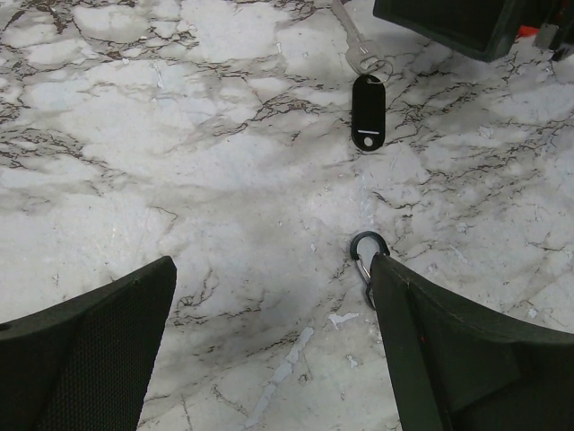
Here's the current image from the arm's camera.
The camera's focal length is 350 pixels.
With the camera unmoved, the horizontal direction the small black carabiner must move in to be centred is left.
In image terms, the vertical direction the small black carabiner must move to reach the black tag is up.
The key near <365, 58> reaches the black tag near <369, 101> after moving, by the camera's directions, 0.1in right, 1.1in down and 0.2in back.
